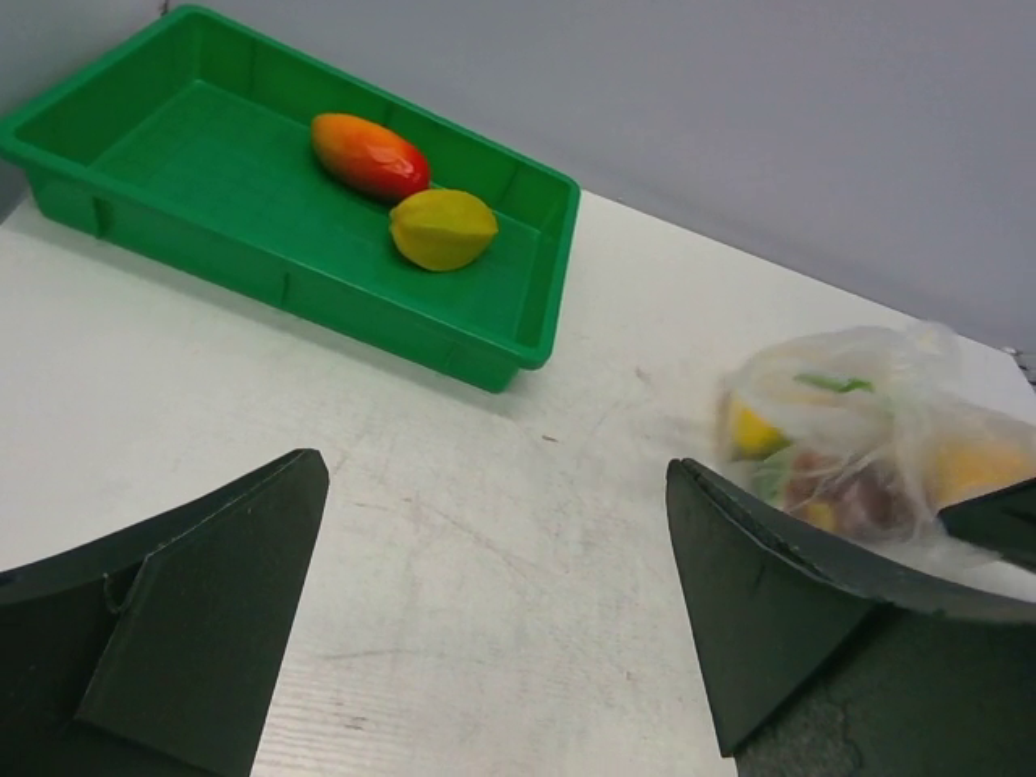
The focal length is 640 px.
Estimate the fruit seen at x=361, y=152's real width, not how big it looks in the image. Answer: That'd be about 5.4 centimetres.
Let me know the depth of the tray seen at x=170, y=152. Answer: It's 50.0 centimetres away.
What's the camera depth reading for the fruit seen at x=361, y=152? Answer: Close to 51.9 centimetres.
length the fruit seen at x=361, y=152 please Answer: It measures roughly 10.4 centimetres.
